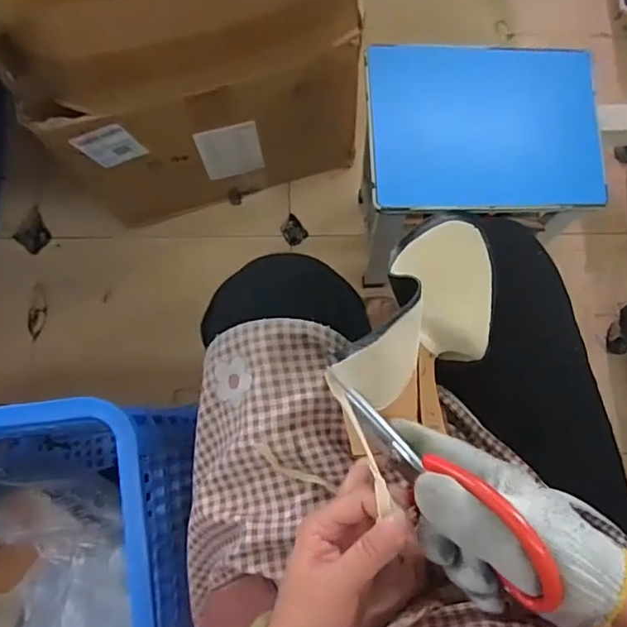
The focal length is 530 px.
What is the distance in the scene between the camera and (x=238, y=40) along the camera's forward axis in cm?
74.9

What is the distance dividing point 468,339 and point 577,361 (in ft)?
0.403

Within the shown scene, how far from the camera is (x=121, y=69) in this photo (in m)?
0.759

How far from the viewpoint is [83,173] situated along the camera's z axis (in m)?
1.128

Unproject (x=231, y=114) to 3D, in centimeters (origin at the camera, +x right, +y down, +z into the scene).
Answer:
(-11.7, -30.7, 89.3)

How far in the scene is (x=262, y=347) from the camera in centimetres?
41.0

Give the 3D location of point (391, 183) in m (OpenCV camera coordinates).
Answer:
(0.112, -0.172, 0.717)

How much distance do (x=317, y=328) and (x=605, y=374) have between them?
3.039 ft

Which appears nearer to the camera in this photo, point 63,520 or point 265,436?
point 265,436

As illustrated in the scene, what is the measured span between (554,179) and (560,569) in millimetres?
563

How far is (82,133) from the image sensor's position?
2.749 ft

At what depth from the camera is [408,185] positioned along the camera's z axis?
71.3 cm

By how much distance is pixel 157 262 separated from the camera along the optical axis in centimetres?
115.2

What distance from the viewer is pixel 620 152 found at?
3.709 feet

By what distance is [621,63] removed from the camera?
116.4 cm

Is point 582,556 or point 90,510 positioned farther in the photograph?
point 90,510

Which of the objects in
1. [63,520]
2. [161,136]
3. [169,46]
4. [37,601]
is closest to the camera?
[37,601]

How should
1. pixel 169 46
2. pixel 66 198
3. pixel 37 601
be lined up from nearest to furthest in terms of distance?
pixel 37 601, pixel 169 46, pixel 66 198

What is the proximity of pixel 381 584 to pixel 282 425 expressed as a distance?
13.4 cm

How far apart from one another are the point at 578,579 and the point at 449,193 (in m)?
0.553

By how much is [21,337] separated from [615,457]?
1.066m

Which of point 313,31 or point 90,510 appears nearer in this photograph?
point 90,510

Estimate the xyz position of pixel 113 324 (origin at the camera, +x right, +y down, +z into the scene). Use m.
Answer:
(-0.381, 0.031, 1.143)
